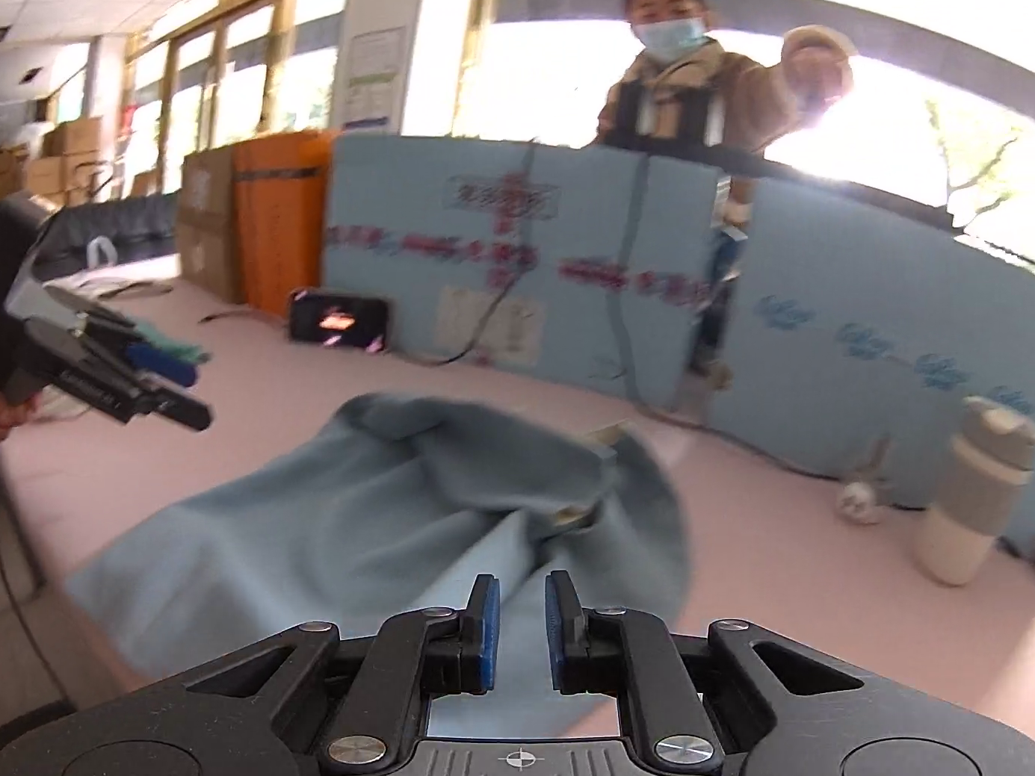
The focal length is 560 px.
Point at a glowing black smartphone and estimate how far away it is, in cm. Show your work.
Location: (327, 319)
Endpoints: (335, 347), (343, 293)
Span in the image = √((343 − 335)² + (347 − 293)²) = 55 px
True span ≈ 6.9 cm
Depth = focal length × true span ÷ span in the image = 560 × 6.9 ÷ 55 = 70.3 cm
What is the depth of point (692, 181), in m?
0.505
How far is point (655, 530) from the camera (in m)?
0.367
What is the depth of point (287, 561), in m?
0.311
